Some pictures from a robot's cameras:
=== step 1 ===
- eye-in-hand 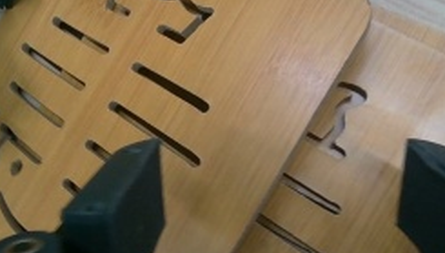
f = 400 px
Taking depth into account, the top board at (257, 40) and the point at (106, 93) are 0.05 m apart.
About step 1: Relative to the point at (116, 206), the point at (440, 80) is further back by 0.05 m.
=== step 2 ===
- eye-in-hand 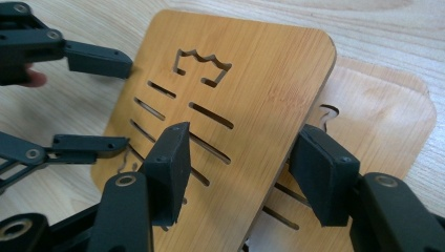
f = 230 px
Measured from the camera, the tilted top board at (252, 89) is 0.10 m away.
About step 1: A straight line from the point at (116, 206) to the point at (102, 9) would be 0.11 m long.
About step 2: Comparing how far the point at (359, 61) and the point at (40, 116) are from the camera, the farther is the point at (40, 116).
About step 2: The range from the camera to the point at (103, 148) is 0.13 m.
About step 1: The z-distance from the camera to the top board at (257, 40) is 0.11 m.
